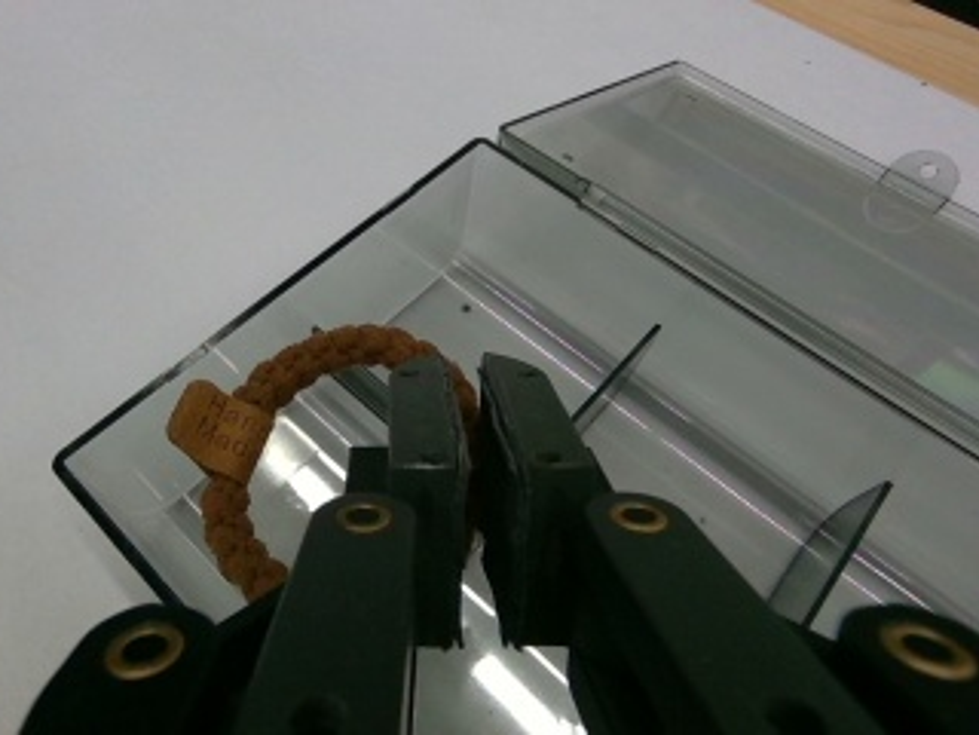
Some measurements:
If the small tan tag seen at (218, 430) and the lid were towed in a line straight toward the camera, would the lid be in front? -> no
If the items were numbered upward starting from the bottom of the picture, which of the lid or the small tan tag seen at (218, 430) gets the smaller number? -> the small tan tag
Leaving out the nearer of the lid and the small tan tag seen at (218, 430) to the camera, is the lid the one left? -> yes
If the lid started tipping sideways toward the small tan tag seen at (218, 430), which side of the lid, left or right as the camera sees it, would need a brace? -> left
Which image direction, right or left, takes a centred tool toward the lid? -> right
